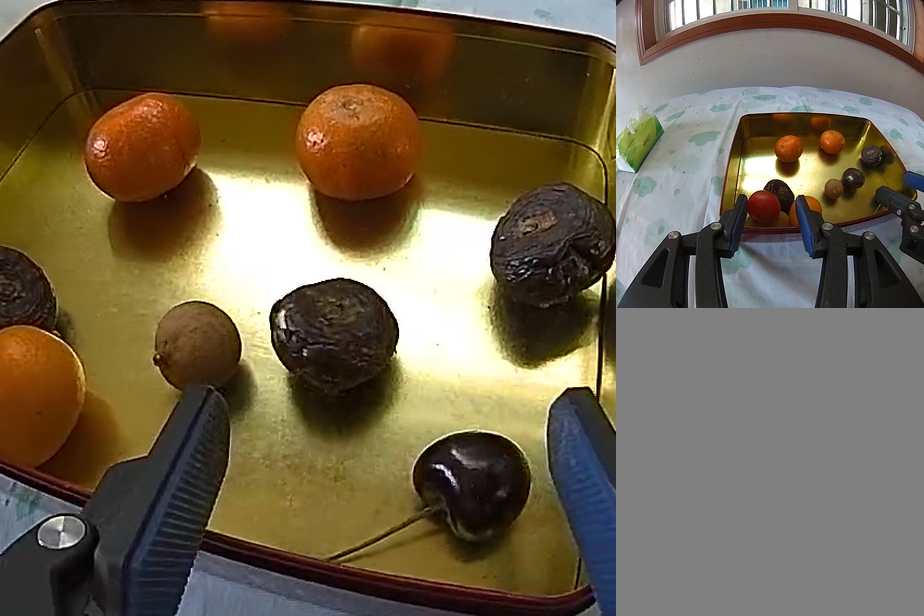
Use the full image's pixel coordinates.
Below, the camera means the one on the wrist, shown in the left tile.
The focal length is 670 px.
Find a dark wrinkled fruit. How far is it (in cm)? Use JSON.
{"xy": [335, 334], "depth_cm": 17.2}
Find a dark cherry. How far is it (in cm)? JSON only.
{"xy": [472, 480], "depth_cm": 14.4}
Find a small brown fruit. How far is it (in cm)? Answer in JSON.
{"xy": [199, 345], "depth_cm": 17.2}
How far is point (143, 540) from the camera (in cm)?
7.3
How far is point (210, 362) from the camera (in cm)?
17.3
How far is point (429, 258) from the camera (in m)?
0.215
